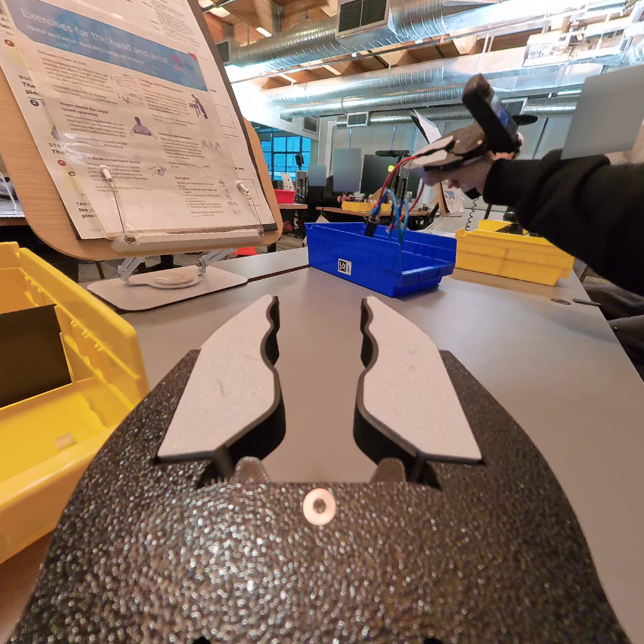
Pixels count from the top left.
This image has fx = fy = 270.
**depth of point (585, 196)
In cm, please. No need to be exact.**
37 cm.

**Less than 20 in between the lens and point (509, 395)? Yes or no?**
Yes.

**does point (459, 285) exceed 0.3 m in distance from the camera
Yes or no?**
Yes.

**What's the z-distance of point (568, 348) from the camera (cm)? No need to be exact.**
38 cm.

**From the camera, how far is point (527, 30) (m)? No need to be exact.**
3.94 m.

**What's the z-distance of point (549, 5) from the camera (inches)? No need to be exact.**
99 in.

